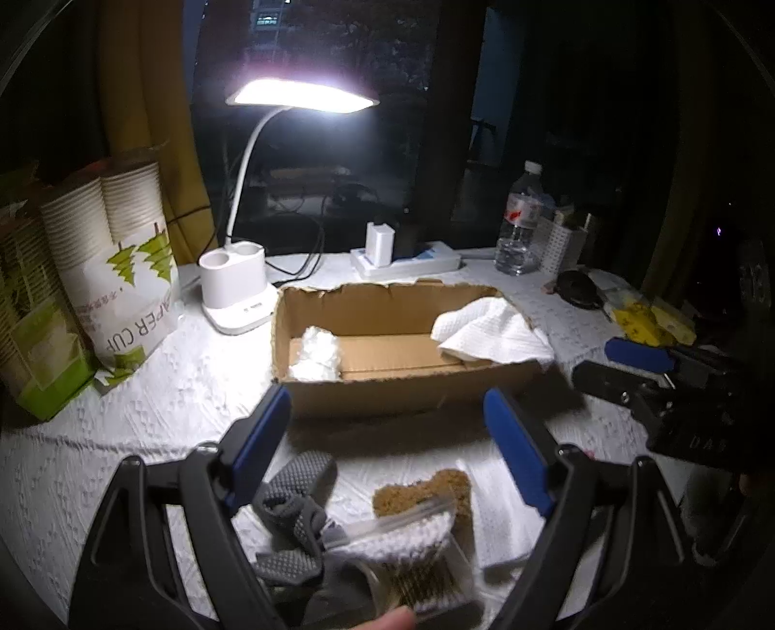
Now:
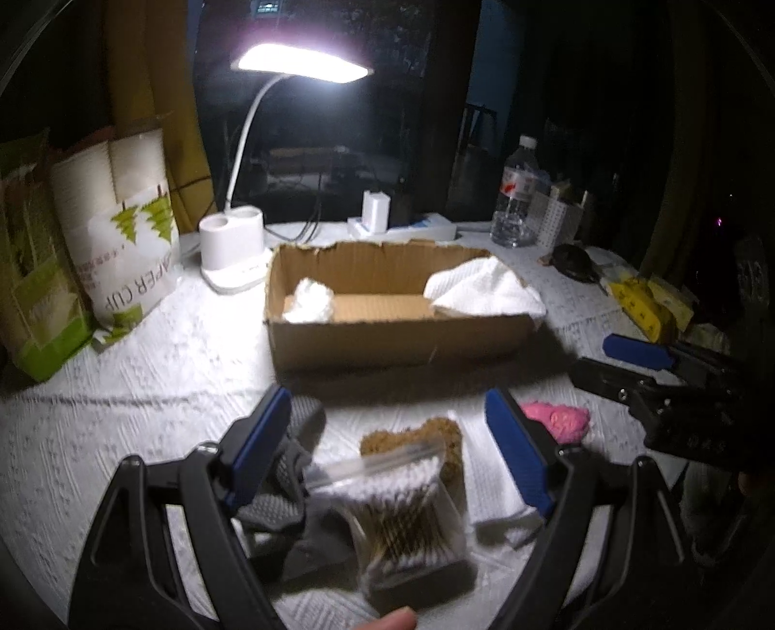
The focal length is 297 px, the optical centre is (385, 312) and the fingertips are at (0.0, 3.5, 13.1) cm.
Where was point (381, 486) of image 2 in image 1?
[397, 545]
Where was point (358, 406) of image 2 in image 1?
[368, 457]
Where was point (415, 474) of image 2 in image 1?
[428, 531]
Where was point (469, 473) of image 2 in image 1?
[478, 522]
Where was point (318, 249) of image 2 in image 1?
[324, 292]
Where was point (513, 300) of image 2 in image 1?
[521, 344]
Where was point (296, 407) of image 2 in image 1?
[308, 462]
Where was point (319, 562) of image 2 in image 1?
[338, 609]
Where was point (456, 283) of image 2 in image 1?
[464, 325]
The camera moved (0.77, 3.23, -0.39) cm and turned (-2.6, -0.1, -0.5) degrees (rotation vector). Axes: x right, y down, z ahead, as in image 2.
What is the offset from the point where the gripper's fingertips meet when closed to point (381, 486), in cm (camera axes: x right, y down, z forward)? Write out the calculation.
In image 1: (397, 545)
Lens distortion: too large to triangulate
Depth ≈ 14.1 cm
Right of the camera ≈ -0.2 cm
Down from the camera ≈ 9.4 cm
From the fingertips = (right, down, depth) - fingertips = (-0.2, 9.4, 14.1) - (0.0, 3.5, 13.1) = (-0.2, 5.9, 1.0) cm
Between the fingers? no
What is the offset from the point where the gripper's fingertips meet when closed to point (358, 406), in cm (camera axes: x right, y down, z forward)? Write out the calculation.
In image 1: (368, 457)
Lens distortion: too large to triangulate
Depth ≈ 23.7 cm
Right of the camera ≈ -2.3 cm
Down from the camera ≈ 7.8 cm
From the fingertips = (right, down, depth) - fingertips = (-2.3, 7.8, 23.7) - (0.0, 3.5, 13.1) = (-2.3, 4.3, 10.6) cm
Between the fingers? no
